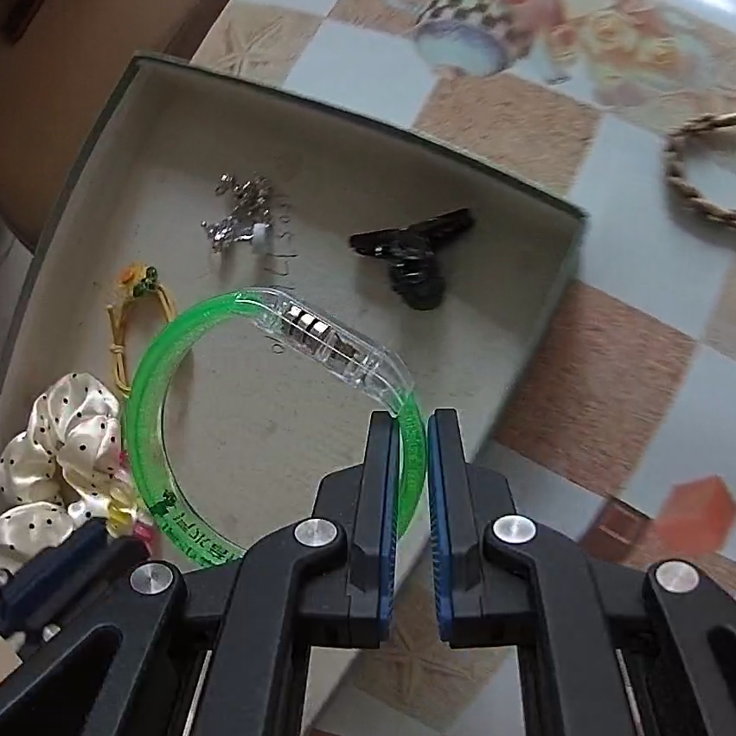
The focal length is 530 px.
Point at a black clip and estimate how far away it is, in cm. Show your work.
Position in the image: (410, 248)
Opposite edges: (410, 226), (430, 309)
Size in pixels = √((430 - 410)² + (309 - 226)²) = 85 px
True size ≈ 3.0 cm
Depth = focal length · true size / size in pixels = 530 · 3.0 / 85 = 18.7 cm
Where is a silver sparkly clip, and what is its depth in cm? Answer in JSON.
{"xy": [251, 214], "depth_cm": 21.2}
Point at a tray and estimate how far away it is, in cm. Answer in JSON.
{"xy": [256, 420], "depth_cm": 20.1}
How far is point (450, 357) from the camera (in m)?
0.187
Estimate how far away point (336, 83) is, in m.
0.218
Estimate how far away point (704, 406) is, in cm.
16.5
